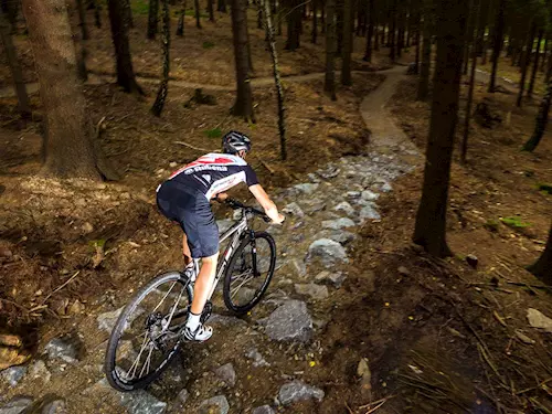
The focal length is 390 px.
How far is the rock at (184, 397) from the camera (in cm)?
437.5
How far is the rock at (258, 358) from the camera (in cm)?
484.4
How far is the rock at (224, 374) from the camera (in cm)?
462.5
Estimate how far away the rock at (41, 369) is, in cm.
465.0
